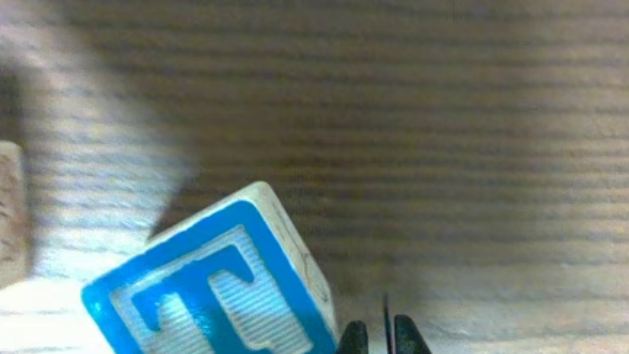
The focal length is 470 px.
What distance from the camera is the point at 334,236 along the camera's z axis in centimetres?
10.4

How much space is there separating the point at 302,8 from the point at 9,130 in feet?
0.208

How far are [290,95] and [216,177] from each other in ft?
0.076

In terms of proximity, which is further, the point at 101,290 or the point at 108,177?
the point at 108,177

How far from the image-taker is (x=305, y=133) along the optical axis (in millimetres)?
102

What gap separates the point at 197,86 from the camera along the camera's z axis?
3.98 inches

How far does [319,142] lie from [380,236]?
0.025 meters

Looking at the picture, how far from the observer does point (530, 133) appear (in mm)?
103

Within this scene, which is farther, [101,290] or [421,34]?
[421,34]

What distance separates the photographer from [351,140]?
0.102 m

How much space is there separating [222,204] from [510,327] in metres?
0.073

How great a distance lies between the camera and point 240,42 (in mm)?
101

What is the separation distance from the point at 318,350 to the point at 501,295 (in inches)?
2.00

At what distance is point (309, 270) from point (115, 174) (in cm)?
4.5

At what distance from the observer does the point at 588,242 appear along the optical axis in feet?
0.344

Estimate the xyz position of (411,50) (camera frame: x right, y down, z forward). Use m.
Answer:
(0.021, -0.027, 0.101)

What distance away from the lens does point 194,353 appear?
0.078m

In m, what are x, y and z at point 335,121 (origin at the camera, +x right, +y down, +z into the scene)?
(0.005, -0.012, 0.102)

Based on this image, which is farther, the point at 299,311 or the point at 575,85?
the point at 575,85

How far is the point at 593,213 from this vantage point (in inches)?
4.11

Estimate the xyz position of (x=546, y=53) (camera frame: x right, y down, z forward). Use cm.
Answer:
(5.2, -2.8, 10.2)
